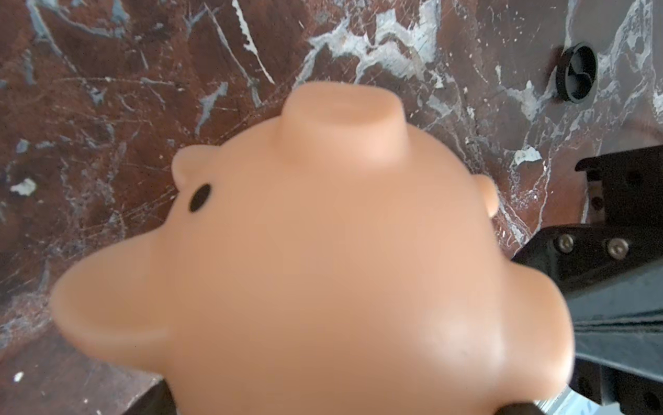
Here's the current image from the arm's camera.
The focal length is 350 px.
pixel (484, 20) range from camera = 193 mm
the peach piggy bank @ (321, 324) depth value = 67 mm
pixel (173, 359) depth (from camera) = 73 mm
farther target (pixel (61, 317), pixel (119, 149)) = pixel (119, 149)
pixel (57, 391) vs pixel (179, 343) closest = pixel (179, 343)
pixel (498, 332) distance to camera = 75 mm
